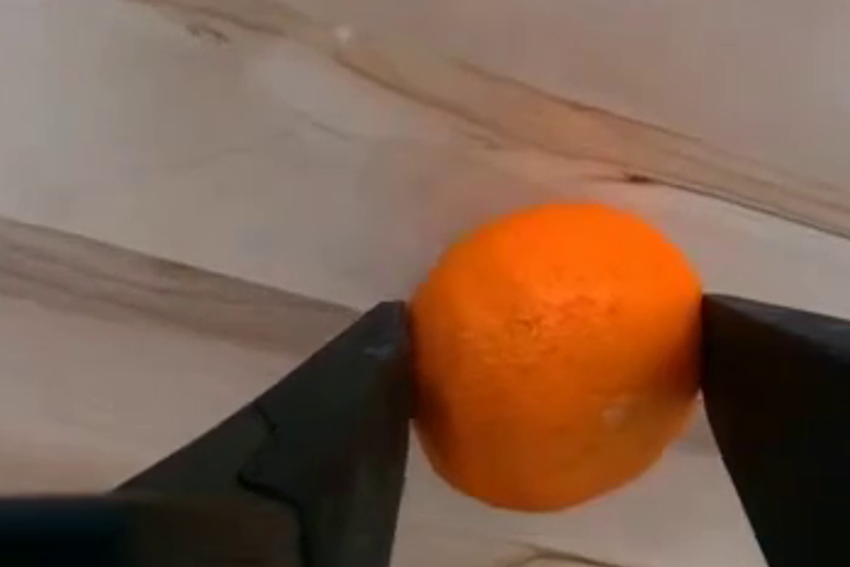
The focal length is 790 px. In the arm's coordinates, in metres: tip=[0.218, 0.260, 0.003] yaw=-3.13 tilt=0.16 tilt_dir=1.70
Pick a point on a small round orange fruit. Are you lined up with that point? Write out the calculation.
Small round orange fruit: pixel (554, 354)
Going straight down, the gripper lands at: (558, 330)
Gap right in the picture ≈ -0.002 m
Gap up in the picture ≈ 0.006 m (measured in the arm's xy plane; from this camera angle, the point appears below the landing spot)
Picture right, in the arm's axes = (cos(yaw), sin(yaw)) = (cos(-3.13), sin(-3.13)) = (-1.000, -0.012)
Picture up, in the arm's axes = (-sin(yaw), cos(yaw)) = (0.012, -1.000)
Move = gap right * picture right + gap up * picture up = -0.002 * (-1.000, -0.012) + 0.006 * (0.012, -1.000) = (0.002, -0.006) m
Target = tip + move = (0.218, 0.260) + (0.002, -0.006) = (0.220, 0.254) m
Distance to move = sqrt(0.002^2 + (-0.006)^2) = 0.006 m
Lined up (within 0.02 m)? 0.006 < 0.02, so yes
